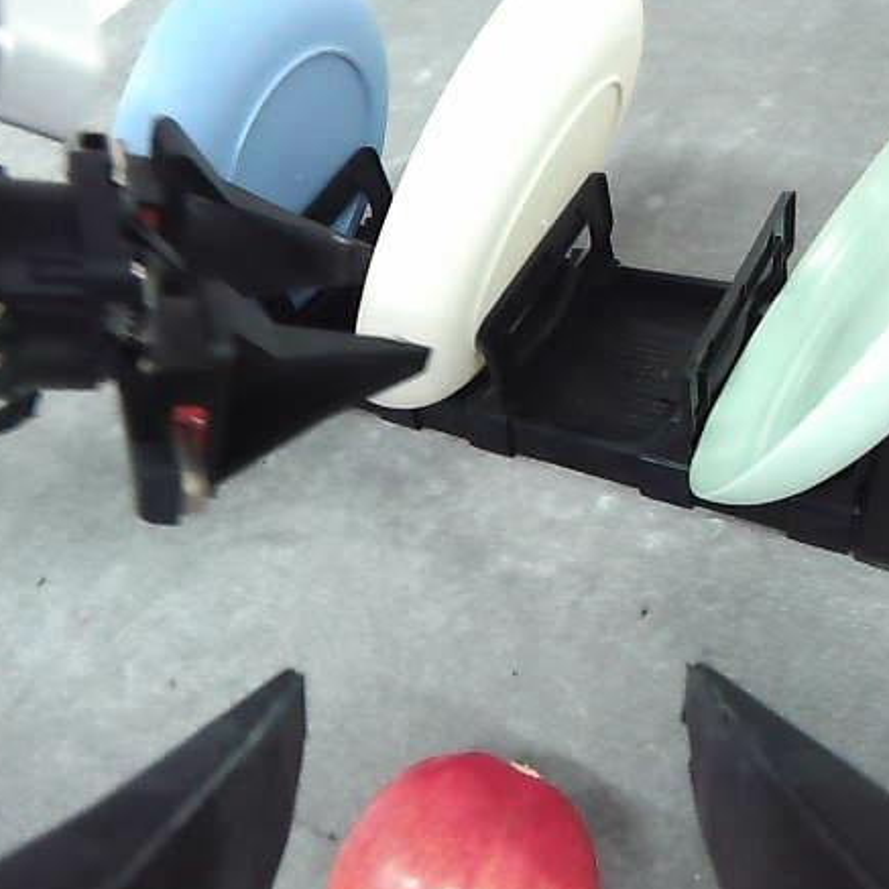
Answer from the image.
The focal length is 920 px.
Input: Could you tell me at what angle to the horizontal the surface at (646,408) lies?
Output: 6°
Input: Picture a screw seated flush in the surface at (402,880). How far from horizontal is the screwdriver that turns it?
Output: 86°
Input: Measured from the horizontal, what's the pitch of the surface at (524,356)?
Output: 87°
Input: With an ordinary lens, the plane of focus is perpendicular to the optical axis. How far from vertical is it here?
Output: 46°
